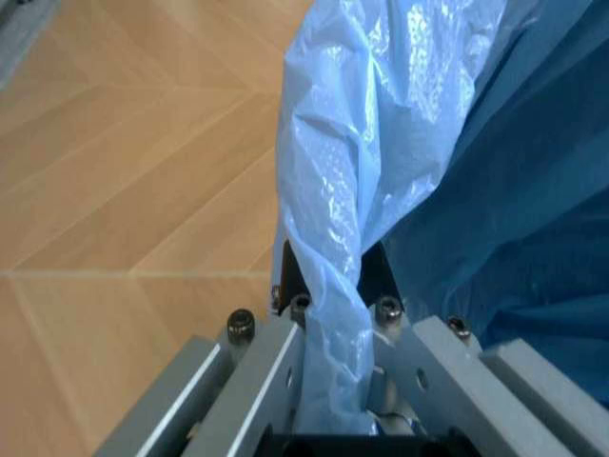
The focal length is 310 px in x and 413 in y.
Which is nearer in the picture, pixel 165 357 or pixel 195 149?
pixel 165 357

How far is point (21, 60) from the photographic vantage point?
786 mm

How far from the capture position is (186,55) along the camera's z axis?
2.809 ft

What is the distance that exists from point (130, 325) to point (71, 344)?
0.084 meters

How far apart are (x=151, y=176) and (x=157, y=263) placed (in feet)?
0.552

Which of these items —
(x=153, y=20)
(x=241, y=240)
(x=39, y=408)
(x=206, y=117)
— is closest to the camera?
(x=39, y=408)

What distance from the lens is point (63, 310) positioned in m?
0.494

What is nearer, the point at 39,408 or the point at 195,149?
the point at 39,408

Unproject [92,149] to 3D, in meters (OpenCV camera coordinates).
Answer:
(-0.455, -0.131, 0.665)

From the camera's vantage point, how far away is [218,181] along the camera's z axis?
0.654 meters

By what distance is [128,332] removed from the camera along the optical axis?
486mm

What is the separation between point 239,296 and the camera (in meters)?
0.533

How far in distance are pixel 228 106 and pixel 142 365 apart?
496 millimetres

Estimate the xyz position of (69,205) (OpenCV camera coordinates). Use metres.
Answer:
(-0.450, -0.036, 0.593)

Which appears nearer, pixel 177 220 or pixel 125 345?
pixel 125 345

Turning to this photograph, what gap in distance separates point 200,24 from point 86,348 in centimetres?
76.7

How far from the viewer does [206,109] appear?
2.478ft

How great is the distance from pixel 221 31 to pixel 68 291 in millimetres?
688

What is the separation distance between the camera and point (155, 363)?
0.468 metres

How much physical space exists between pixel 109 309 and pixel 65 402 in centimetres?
11.2

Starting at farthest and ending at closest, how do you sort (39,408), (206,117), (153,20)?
(153,20) > (206,117) > (39,408)

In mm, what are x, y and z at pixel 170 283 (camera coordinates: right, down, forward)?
(-228, 69, 534)

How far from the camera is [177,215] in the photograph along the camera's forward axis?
1.975 ft
